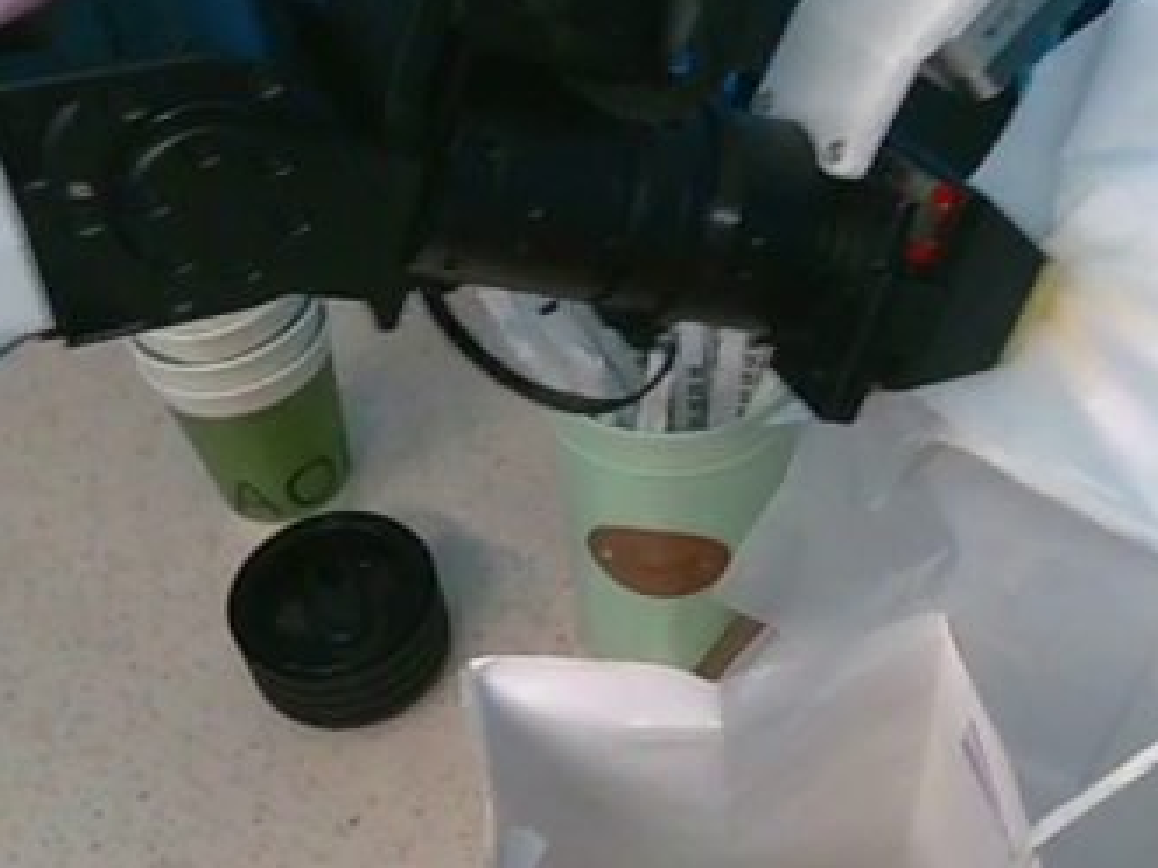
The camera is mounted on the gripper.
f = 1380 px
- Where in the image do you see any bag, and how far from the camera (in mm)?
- column 725, row 838, 348 mm
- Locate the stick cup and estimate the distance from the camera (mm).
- column 673, row 523, 535 mm
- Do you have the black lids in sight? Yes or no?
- yes
